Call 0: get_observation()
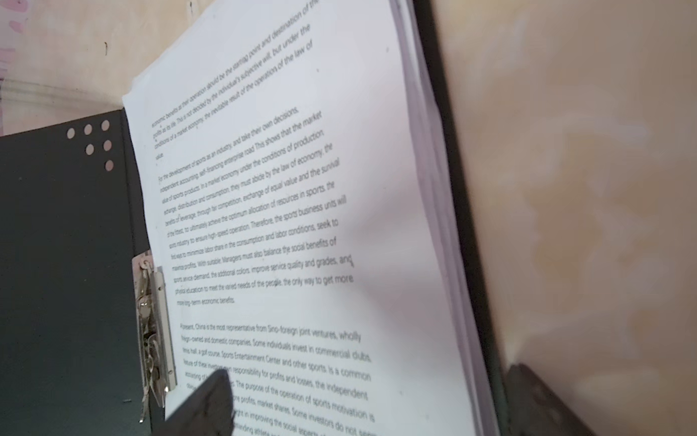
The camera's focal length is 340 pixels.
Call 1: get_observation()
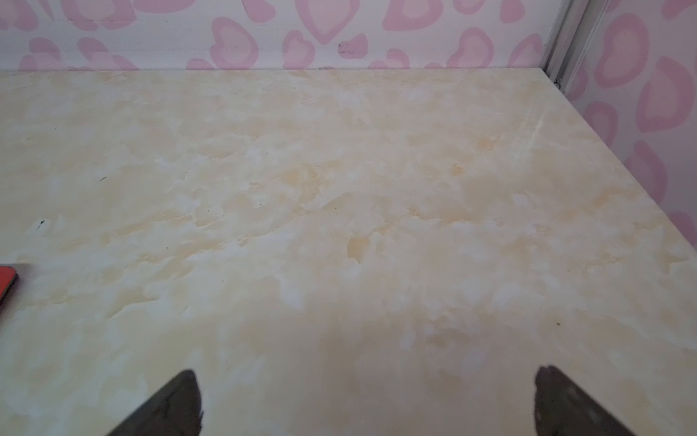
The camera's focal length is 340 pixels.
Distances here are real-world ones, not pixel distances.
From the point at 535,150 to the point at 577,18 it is 8 inches.
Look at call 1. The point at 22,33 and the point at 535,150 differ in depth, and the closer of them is the point at 535,150.
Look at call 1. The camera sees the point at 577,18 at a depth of 14 inches.
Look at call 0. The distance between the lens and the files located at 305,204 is 6 inches.
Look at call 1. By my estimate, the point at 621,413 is 7 inches from the camera.
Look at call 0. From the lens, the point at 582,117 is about 3 inches away.
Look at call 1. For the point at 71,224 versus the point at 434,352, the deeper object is the point at 71,224.
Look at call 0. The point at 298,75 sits 5 inches from the camera.
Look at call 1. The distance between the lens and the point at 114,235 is 10 inches.
